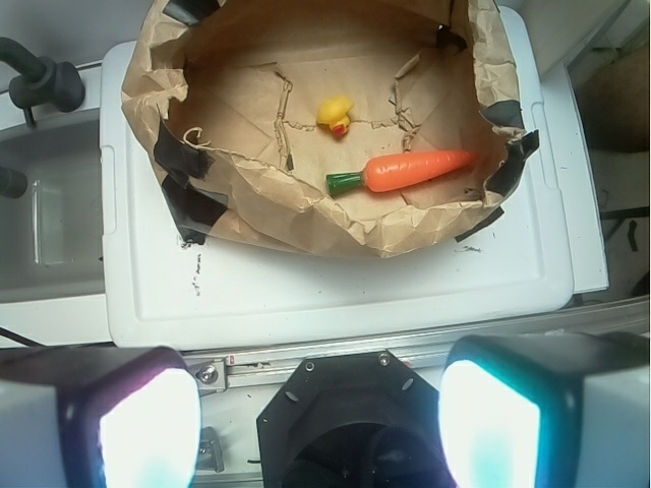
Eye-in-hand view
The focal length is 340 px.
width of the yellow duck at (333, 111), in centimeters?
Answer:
2.6 centimeters.
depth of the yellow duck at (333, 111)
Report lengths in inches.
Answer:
11.6 inches.
